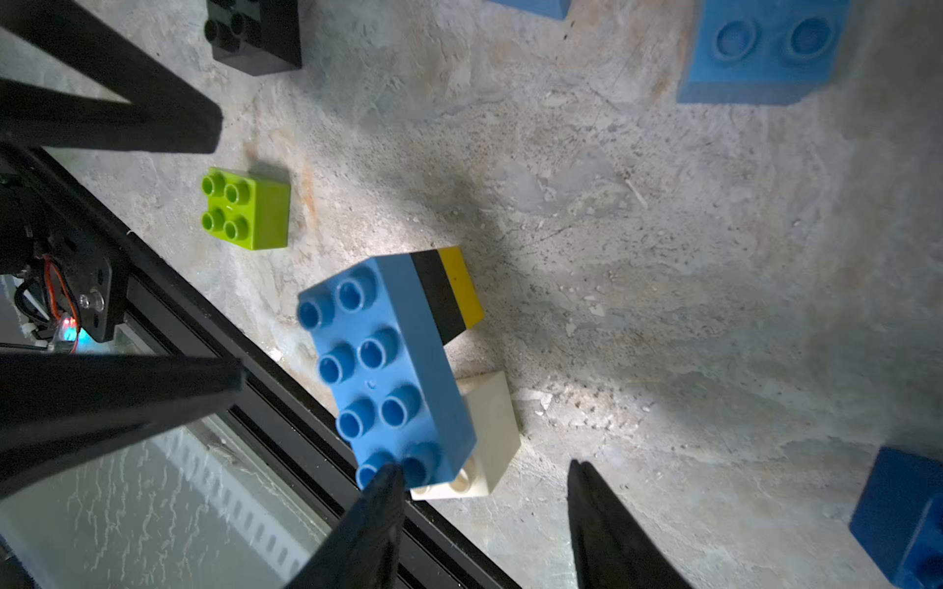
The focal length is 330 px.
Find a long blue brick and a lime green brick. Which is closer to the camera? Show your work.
Long blue brick: pixel (433, 442), depth ~ 10.4 cm
Lime green brick: pixel (247, 201), depth ~ 14.8 cm
Compare the depths: 10.4 < 14.8
Closer: long blue brick
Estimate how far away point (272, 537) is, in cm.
22.1
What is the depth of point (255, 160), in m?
0.165
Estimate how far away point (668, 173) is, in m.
0.112
